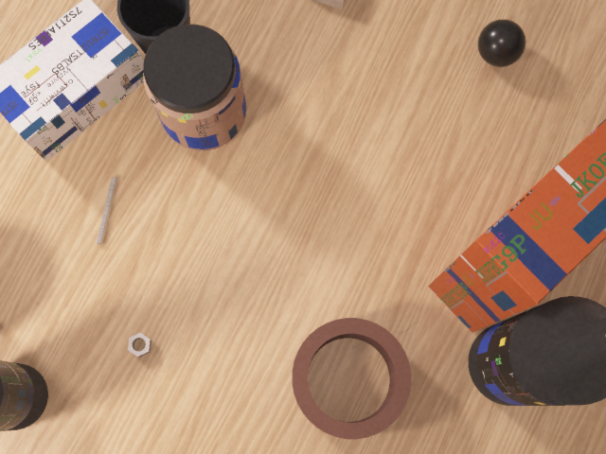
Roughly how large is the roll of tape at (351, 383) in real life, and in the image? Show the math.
Actual span ≈ 10.2 cm
Endpoints: (351, 318), (351, 438)
Apparent span = 438 - 318 = 120 px
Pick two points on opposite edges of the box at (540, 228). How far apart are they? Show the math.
Actual span ≈ 5.9 cm
Endpoints: (516, 203), (576, 266)
Apparent span = √((576 - 516)² + (266 - 203)²) = 87 px
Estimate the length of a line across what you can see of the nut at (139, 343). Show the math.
Actual span ≈ 2.1 cm
Endpoints: (139, 333), (139, 357)
Apparent span = 357 - 333 = 24 px
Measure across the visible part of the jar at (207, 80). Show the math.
Actual span ≈ 8.3 cm
Endpoints: (154, 108), (239, 65)
Apparent span = √((239 - 154)² + (108 - 65)²) = 95 px
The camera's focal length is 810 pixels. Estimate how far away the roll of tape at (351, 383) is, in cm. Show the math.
Depth = focal length · actual span / apparent span = 810 · 10.2 / 120 = 68.8 cm
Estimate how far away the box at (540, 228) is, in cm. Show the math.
Depth = focal length · actual span / apparent span = 810 · 5.9 / 87 = 54.9 cm
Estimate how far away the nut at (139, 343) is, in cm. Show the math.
Depth = focal length · actual span / apparent span = 810 · 2.1 / 24 = 70.9 cm
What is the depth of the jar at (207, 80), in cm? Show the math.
Depth = focal length · actual span / apparent span = 810 · 8.3 / 95 = 70.8 cm
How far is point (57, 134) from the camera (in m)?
0.762
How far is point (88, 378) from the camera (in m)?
0.744
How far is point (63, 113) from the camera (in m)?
0.739
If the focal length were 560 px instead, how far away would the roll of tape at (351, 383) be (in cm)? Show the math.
Depth = focal length · actual span / apparent span = 560 · 10.2 / 120 = 47.6 cm
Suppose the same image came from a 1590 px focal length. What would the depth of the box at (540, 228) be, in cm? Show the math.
Depth = focal length · actual span / apparent span = 1590 · 5.9 / 87 = 107.8 cm
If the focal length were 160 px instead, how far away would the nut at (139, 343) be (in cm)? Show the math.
Depth = focal length · actual span / apparent span = 160 · 2.1 / 24 = 14.0 cm
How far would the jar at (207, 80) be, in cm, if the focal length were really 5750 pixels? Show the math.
Depth = focal length · actual span / apparent span = 5750 · 8.3 / 95 = 502.4 cm
